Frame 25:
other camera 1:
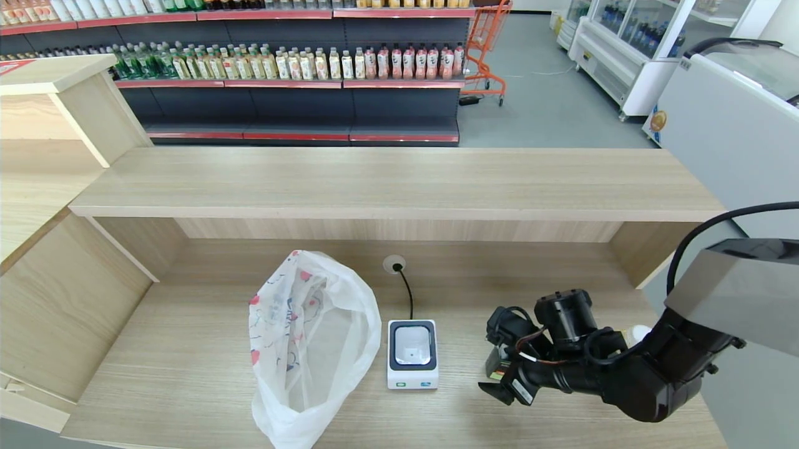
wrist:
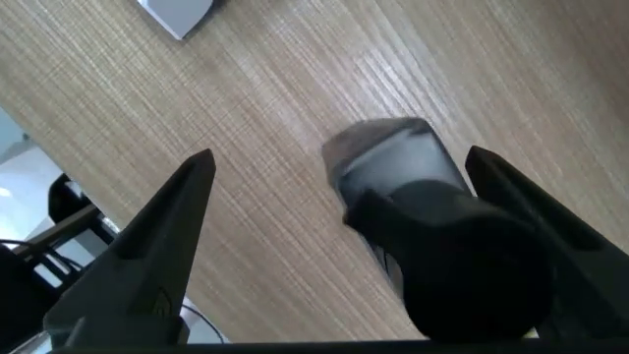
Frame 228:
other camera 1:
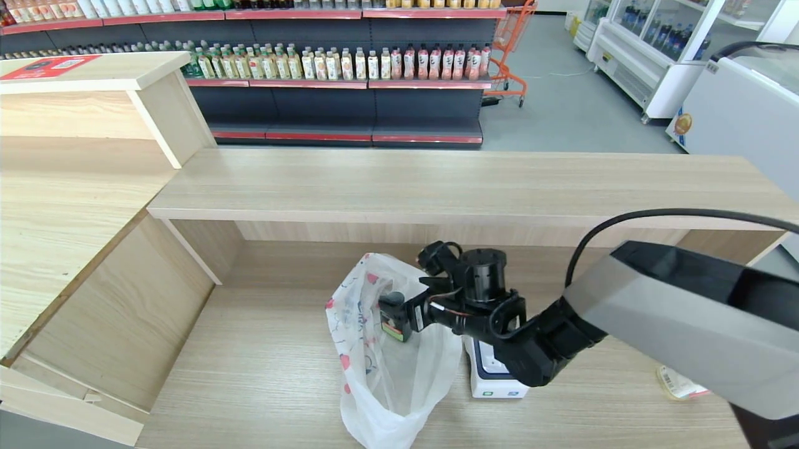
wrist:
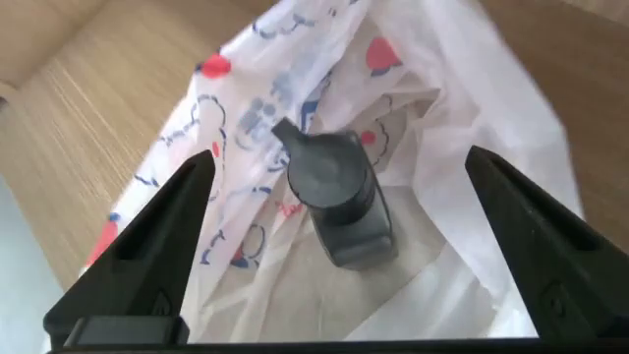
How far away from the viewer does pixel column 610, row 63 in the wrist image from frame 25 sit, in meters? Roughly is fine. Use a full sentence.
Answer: The distance between the camera and pixel column 610, row 63 in the wrist image from frame 25 comes out to 0.18m.
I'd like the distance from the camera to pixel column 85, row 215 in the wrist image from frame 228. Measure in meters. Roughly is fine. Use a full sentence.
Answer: From where the picture was taken, pixel column 85, row 215 in the wrist image from frame 228 is about 0.29m away.
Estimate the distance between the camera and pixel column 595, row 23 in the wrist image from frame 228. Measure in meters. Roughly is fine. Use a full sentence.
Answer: The distance from the camera to pixel column 595, row 23 in the wrist image from frame 228 is 0.24m.
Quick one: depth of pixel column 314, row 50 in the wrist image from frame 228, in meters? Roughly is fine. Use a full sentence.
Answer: The estimated depth of pixel column 314, row 50 in the wrist image from frame 228 from the camera is 0.20m.
